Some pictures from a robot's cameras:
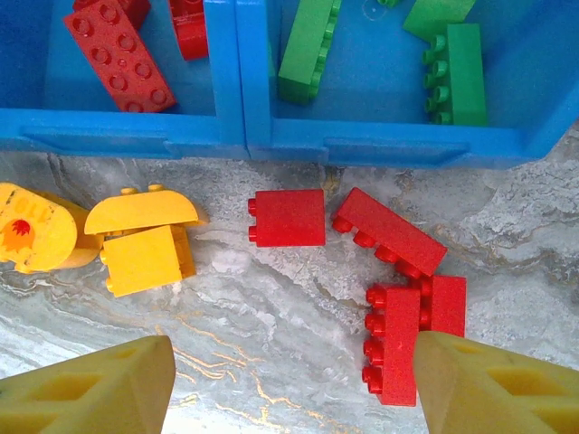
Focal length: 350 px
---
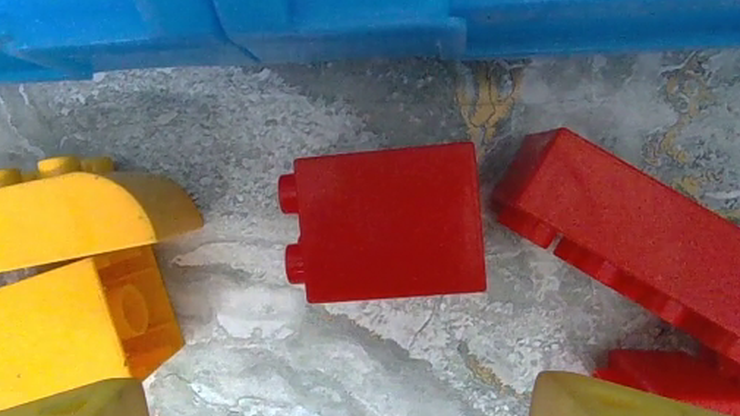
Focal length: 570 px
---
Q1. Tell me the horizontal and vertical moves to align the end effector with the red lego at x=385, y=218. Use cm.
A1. right: 1.0; up: 1.4

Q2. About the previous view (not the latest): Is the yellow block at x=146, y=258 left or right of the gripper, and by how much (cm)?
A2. left: 8.0

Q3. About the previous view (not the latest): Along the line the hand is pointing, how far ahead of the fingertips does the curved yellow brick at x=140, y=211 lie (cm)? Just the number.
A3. 11.0

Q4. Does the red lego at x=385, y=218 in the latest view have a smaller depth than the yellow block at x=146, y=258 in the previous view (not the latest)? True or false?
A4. true

